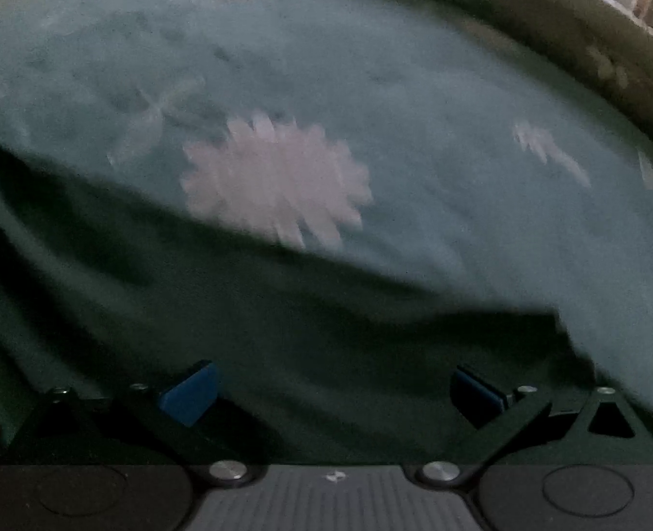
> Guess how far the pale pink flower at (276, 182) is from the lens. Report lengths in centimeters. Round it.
Maybe 26 cm.
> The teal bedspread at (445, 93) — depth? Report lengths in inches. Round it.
Around 15 in.
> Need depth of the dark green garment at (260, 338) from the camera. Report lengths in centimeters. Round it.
The depth is 18 cm.
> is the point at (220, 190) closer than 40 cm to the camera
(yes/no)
yes
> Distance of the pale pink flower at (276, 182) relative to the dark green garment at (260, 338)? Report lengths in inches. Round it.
Somewhere around 5 in.
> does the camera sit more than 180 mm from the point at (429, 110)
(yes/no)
yes
